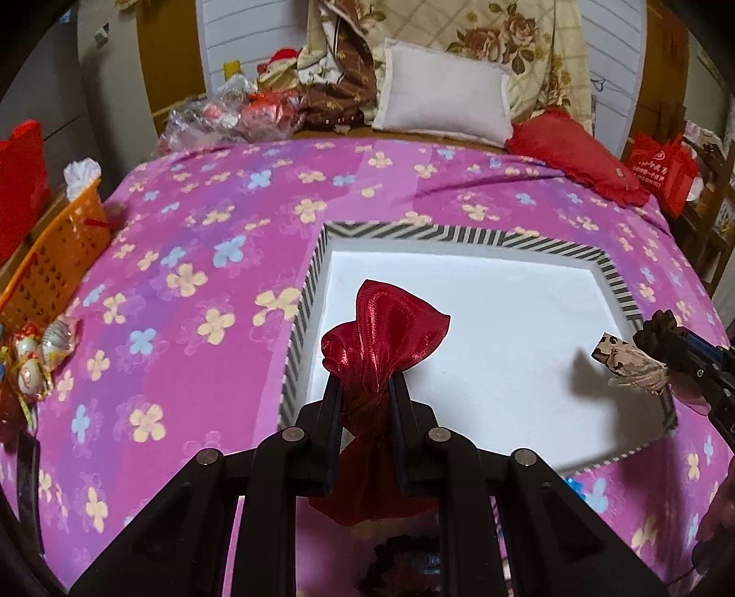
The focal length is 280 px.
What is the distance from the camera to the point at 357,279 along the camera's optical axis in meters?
0.258

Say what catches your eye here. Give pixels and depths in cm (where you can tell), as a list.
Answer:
- white pillow (441, 96): 60.3 cm
- orange basket (55, 261)
- red cushion (574, 151): 46.8 cm
- pink flowered spread (207, 256): 26.7 cm
- shiny red organza pouch (384, 321): 11.5 cm

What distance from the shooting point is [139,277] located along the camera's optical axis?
0.885 feet

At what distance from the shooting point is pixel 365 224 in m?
0.256

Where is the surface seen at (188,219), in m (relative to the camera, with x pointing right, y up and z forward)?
(-0.267, 0.132, 0.344)

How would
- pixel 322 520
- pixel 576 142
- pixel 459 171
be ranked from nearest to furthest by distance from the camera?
1. pixel 322 520
2. pixel 459 171
3. pixel 576 142

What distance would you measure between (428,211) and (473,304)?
153 mm

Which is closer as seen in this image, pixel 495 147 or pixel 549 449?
pixel 549 449

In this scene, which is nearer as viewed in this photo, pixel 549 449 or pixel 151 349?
pixel 549 449

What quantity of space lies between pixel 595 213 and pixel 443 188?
32.0 centimetres

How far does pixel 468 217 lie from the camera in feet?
1.088

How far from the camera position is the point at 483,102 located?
0.600 metres

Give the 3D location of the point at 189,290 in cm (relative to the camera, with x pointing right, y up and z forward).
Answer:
(-18.7, 1.8, 25.2)

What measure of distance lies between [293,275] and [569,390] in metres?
0.271

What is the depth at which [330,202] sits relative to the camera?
0.314 meters

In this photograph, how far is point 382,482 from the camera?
92mm

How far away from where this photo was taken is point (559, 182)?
0.445 metres

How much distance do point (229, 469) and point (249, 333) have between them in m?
0.173
